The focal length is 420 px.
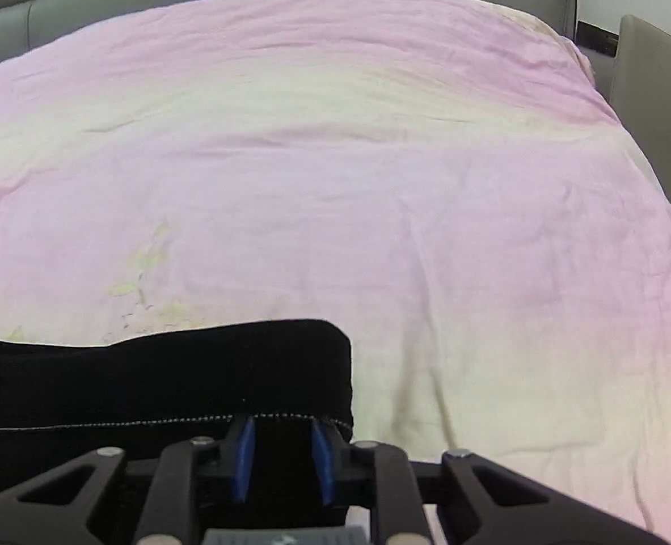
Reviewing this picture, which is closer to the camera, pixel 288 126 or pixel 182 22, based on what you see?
pixel 288 126

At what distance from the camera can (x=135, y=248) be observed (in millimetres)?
281

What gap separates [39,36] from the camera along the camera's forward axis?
0.867 metres

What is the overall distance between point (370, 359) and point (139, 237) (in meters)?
0.191

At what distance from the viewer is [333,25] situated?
23.08 inches

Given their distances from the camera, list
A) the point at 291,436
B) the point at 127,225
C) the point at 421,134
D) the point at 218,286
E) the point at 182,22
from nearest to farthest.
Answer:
1. the point at 291,436
2. the point at 218,286
3. the point at 127,225
4. the point at 421,134
5. the point at 182,22

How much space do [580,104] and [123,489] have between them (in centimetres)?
70.2

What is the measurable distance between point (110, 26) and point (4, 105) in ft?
0.808

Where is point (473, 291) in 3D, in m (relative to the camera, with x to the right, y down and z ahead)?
(0.083, 0.010, 0.246)

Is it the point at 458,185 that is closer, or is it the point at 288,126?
the point at 458,185

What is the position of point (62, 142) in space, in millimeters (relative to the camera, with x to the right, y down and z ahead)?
(-332, -175, 437)

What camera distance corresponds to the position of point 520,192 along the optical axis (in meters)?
0.318

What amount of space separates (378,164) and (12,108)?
628 mm

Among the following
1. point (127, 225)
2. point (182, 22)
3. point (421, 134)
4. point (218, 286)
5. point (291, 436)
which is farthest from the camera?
point (182, 22)

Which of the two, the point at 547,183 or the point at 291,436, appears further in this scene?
the point at 547,183

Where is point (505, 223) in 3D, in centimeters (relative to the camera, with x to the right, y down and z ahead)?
(12.2, -3.7, 29.0)

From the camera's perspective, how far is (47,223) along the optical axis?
313mm

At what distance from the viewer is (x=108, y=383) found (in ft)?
0.505

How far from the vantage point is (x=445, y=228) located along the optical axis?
28.7cm

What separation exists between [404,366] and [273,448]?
93 mm

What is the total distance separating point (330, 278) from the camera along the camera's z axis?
0.848 feet

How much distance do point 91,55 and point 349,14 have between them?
17.40 inches

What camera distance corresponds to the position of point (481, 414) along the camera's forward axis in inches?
7.52
